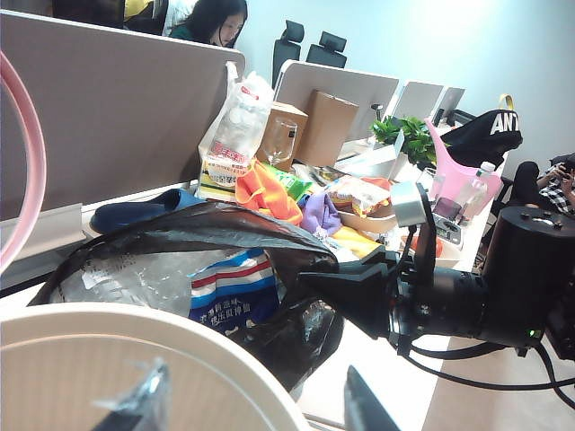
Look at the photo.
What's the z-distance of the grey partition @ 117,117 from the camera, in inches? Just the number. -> 29.0
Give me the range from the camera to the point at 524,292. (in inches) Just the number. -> 12.2
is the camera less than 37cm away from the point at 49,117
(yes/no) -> No.
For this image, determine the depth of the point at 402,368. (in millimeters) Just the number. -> 708
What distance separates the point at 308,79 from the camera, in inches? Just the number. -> 51.1
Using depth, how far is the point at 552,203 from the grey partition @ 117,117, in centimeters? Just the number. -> 320.3
